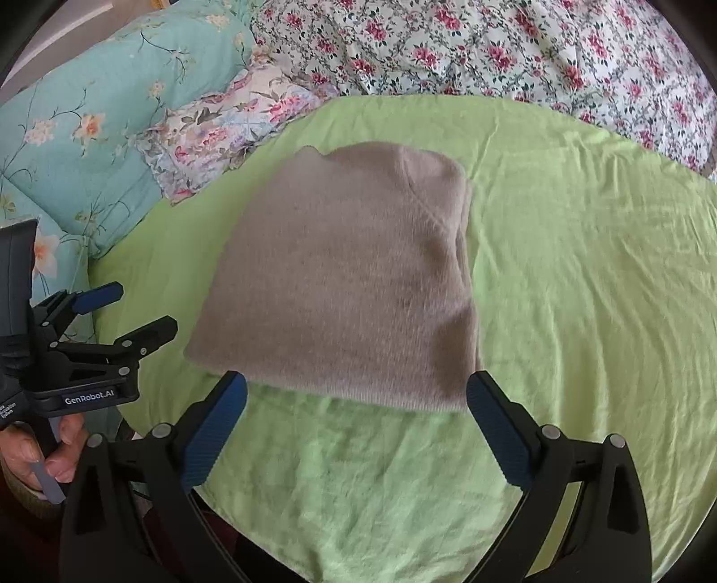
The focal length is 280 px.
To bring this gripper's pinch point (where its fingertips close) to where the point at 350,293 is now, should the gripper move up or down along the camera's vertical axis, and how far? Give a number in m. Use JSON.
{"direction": "up", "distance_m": 0.037}

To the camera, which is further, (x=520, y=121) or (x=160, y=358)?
(x=520, y=121)

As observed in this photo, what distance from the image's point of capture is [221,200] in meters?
0.37

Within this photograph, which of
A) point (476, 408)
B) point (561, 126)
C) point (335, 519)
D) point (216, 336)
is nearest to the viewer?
point (476, 408)

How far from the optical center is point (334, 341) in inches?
6.36

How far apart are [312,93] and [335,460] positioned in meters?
0.69

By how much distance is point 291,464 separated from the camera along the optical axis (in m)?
0.15

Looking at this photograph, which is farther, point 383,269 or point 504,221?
point 504,221

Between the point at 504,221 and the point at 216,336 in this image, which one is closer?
the point at 216,336

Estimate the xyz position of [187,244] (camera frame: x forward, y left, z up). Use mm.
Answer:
(330, 237, 70)

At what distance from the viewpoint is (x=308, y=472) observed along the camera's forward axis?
0.489 feet

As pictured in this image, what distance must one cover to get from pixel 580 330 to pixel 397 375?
15.4cm

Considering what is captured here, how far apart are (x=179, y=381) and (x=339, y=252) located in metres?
0.19

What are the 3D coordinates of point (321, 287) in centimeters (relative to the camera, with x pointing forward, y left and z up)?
(17.9, 2.2, 0.5)

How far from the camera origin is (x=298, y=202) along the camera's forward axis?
23.1 centimetres

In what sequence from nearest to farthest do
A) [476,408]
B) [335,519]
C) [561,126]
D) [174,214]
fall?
[476,408]
[335,519]
[561,126]
[174,214]

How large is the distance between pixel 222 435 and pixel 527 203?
1.044ft

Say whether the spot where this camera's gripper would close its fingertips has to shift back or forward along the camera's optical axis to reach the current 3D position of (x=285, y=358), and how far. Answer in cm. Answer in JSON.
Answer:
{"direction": "forward", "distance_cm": 3.4}

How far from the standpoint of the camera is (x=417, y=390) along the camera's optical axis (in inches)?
5.45

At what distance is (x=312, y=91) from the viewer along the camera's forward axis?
0.51 m

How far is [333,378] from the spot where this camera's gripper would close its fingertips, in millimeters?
28

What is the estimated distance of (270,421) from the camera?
0.576 ft

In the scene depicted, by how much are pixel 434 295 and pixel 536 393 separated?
0.10 m

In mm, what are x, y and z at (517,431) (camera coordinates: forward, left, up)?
(64, -49, -42)

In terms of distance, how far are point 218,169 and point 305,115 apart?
21.8 cm

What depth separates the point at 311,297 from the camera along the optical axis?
17.7 cm

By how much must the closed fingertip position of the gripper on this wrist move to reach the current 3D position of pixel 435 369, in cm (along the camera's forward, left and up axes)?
(1.5, -4.4, -0.6)
